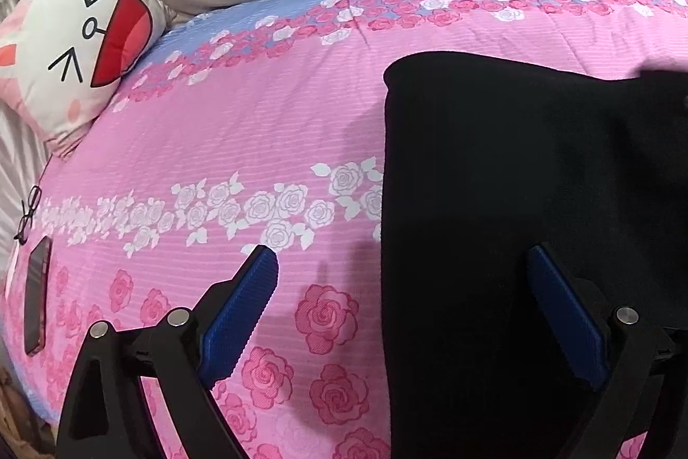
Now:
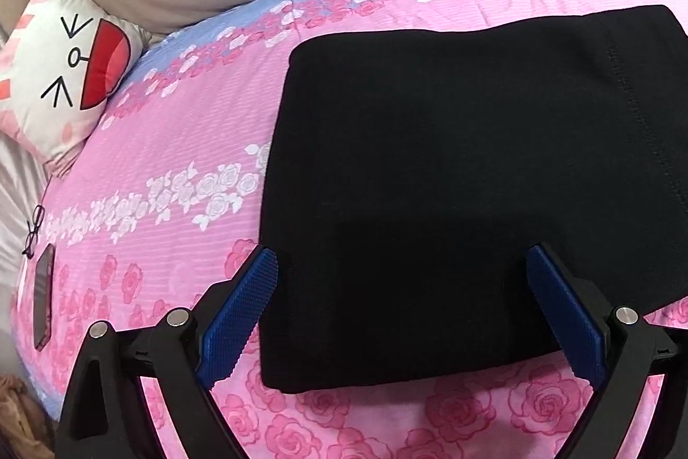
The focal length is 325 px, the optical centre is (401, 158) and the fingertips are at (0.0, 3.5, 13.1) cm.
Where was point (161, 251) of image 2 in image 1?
[195, 281]
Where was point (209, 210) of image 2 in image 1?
[265, 240]
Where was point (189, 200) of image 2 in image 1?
[235, 222]
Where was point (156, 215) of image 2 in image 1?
[187, 233]
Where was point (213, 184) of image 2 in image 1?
[268, 207]
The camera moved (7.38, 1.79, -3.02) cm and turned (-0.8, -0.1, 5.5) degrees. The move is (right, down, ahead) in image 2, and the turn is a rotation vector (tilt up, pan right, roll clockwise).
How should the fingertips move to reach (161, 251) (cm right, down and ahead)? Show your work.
Match in image 1: (195, 281)
Lens distortion: too large to triangulate
Depth ≈ 22.1 cm
Right of the camera ≈ -21.2 cm
Down from the camera ≈ 8.2 cm
Offset = (right, down, depth) − fingertips = (-21.2, 8.2, 22.1) − (0.0, 3.5, 13.1) = (-21.2, 4.7, 9.0) cm
Would the fingertips close on that exact spot? no
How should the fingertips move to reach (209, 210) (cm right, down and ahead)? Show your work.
Match in image 1: (265, 240)
Lens distortion: too large to triangulate
Depth ≈ 23.5 cm
Right of the camera ≈ -16.0 cm
Down from the camera ≈ 4.4 cm
Offset = (right, down, depth) − fingertips = (-16.0, 4.4, 23.5) − (0.0, 3.5, 13.1) = (-16.0, 0.9, 10.4) cm
Would the fingertips close on that exact spot? no
